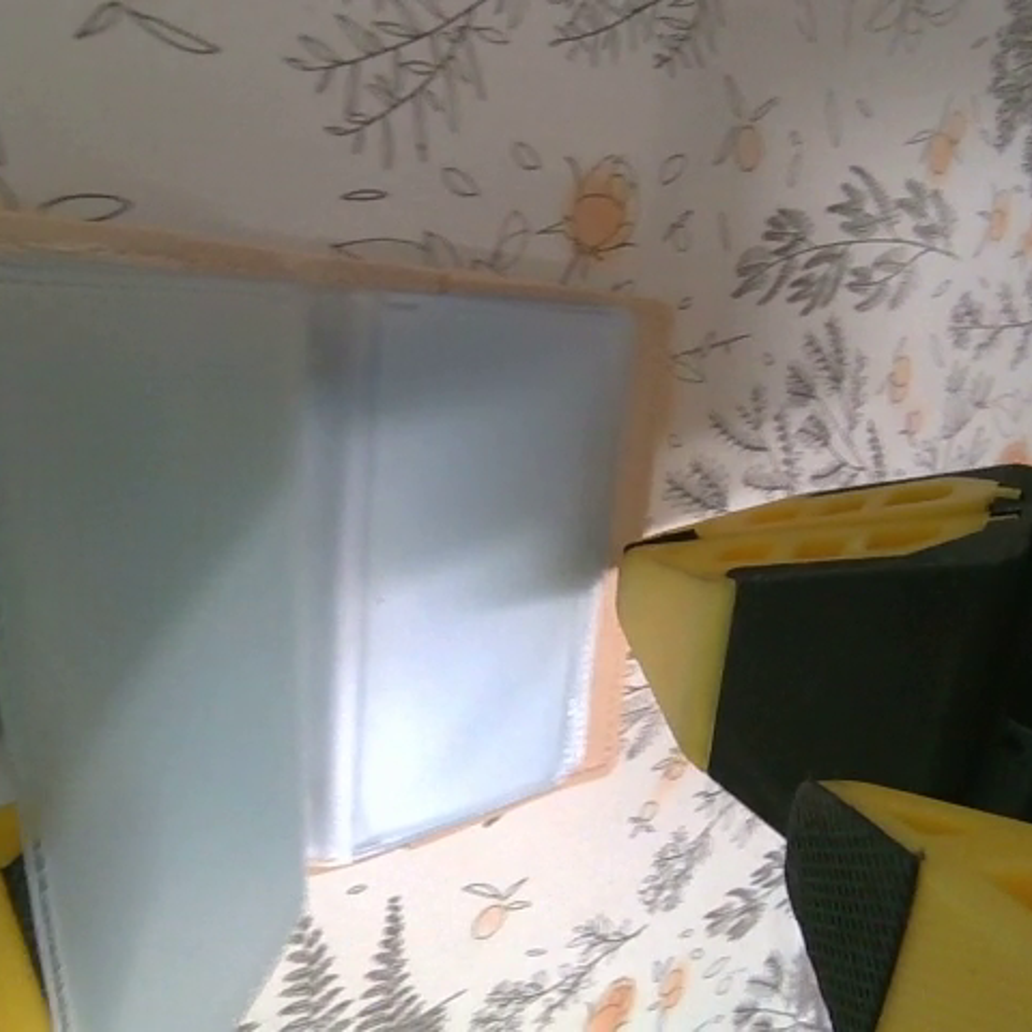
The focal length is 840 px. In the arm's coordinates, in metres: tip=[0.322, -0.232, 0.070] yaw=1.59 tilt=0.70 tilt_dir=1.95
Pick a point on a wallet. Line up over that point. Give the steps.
Wallet: pixel (291, 521)
Where the gripper would land: (305, 714)
Error right in the picture ≈ 0.002 m
Error up in the picture ≈ 0.028 m
Picture right, in the arm's axes = (cos(yaw), sin(yaw)) = (cos(1.59), sin(1.59)) = (-0.019, 1.000)
Picture up, in the arm's axes = (-sin(yaw), cos(yaw)) = (-1.000, -0.019)
Move = error right × picture right + error up × picture up = 0.002 × (-0.019, 1.000) + 0.028 × (-1.000, -0.019) = (-0.028, 0.001) m
New position = tip + move = (0.322, -0.232) + (-0.028, 0.001) = (0.294, -0.231) m
Distance to move = √((-0.028)² + 0.001²) = 0.028 m
Lined up before moving (within 0.02 m)? 0.028 ≥ 0.02, so no
